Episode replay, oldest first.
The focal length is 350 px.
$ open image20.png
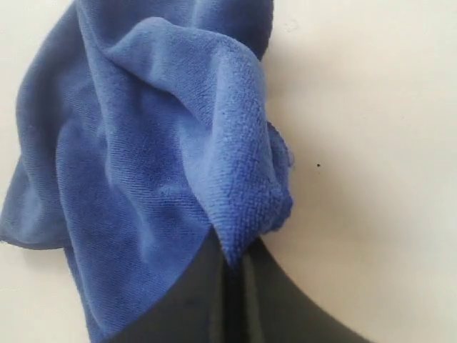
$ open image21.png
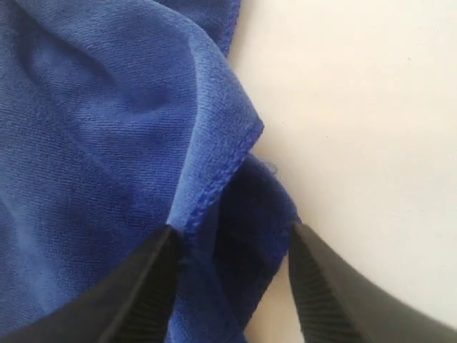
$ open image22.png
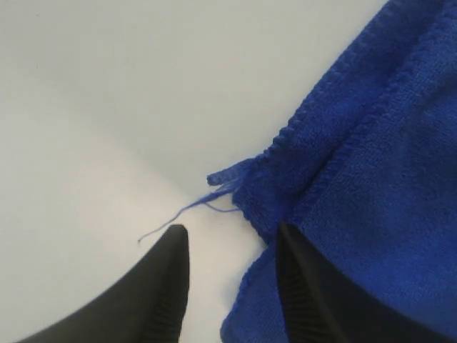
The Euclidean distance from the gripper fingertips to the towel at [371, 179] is 6.4cm.
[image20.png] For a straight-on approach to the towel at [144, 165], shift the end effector 4.3cm left and 0.6cm up.
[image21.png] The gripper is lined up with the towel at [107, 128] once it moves 5.5cm left and 2.8cm up.
